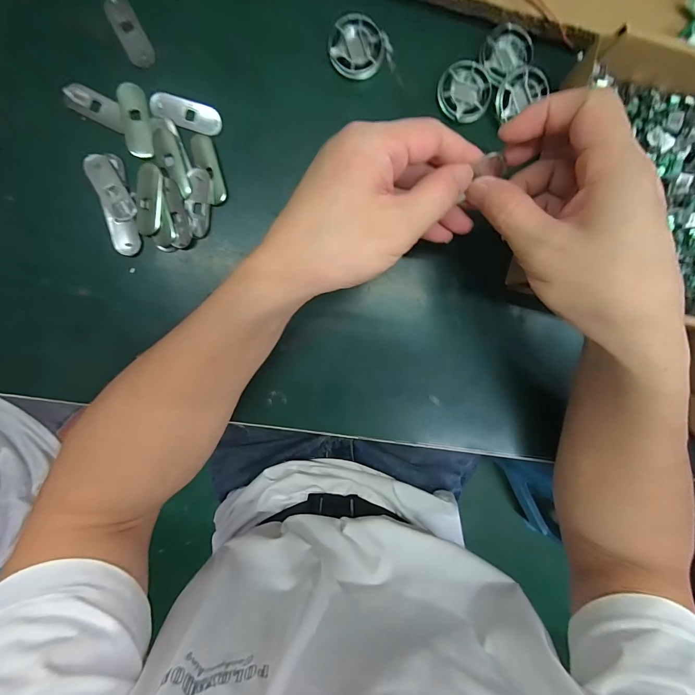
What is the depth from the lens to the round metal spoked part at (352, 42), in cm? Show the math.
Opposite edges: (356, 12), (356, 81)
Real size parallel to the image plane ≈ 5.0 cm
Size in the image = 81 − 12 = 69 px
Focal length ≈ 350 px
Distance from the camera = focal length × real size ÷ size in the image = 350 × 5.0 ÷ 69 = 25.4 cm
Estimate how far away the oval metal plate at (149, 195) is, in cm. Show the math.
Opposite edges: (149, 162), (149, 237)
Real size parallel to the image plane ≈ 5.5 cm
Size in the image = 237 − 162 = 75 px
Distance from the camera = focal length × real size ÷ size in the image = 350 × 5.5 ÷ 75 = 25.7 cm
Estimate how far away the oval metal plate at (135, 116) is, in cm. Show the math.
Opposite edges: (128, 82), (141, 158)
Real size parallel to the image plane ≈ 5.6 cm
Size in the image = √((141 − 128)² + (158 − 82)²) = 77 px
Distance from the camera = focal length × real size ÷ size in the image = 350 × 5.6 ÷ 77 = 25.5 cm
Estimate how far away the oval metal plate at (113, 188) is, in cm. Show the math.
Opposite edges: (98, 154), (121, 222)
Real size parallel to the image plane ≈ 5.3 cm
Size in the image = √((121 − 98)² + (222 − 154)²) = 72 px
Distance from the camera = focal length × real size ÷ size in the image = 350 × 5.3 ÷ 72 = 25.8 cm
